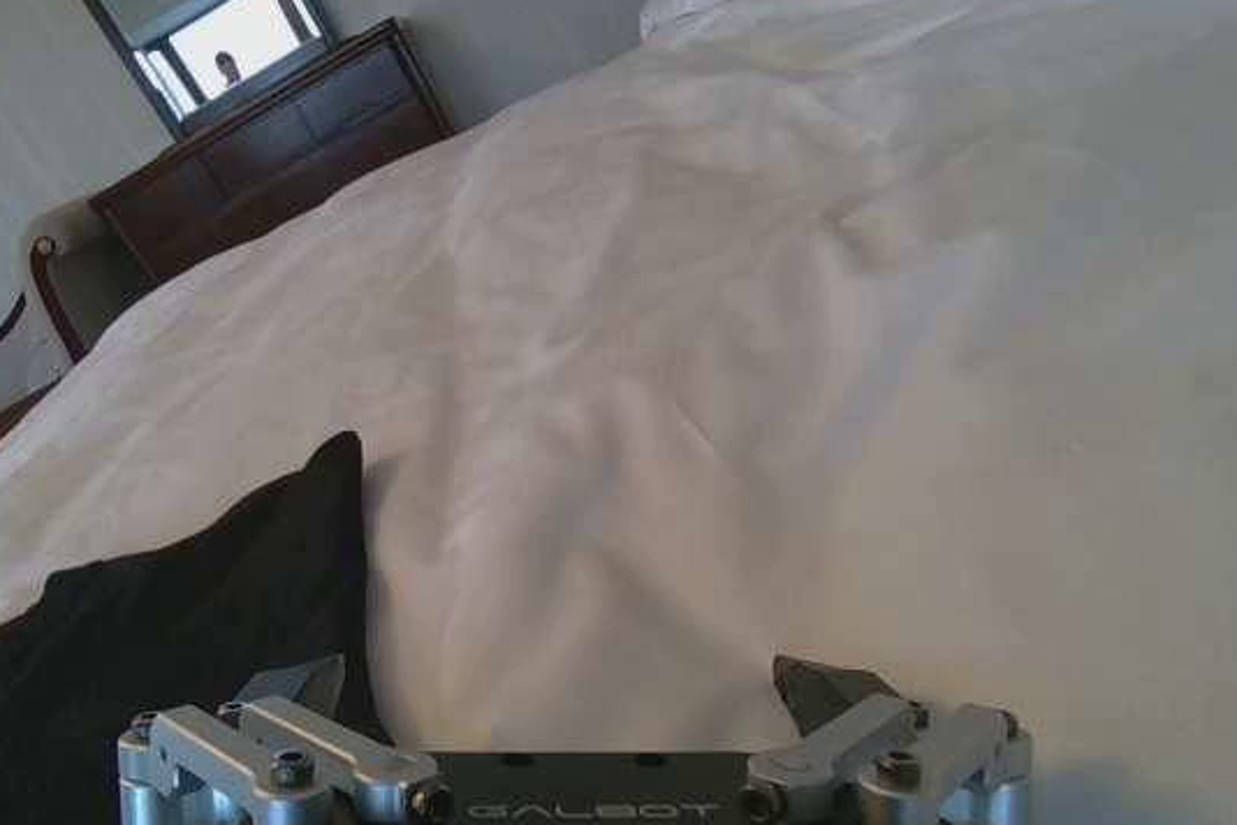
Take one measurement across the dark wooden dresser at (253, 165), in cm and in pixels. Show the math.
Real size ≈ 113.6 cm
Opposite edges: (120, 236), (422, 75)
Size in pixels = sqrt((422 - 120)^2 + (236 - 75)^2) = 342 px
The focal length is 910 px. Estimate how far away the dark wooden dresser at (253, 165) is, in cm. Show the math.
Depth = focal length * real size / size in pixels = 910 * 113.6 / 342 = 302.3 cm
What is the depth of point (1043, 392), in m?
0.218
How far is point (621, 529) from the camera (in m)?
0.268
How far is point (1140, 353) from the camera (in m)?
0.211
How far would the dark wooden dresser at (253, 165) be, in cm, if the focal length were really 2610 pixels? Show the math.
Depth = focal length * real size / size in pixels = 2610 * 113.6 / 342 = 866.9 cm
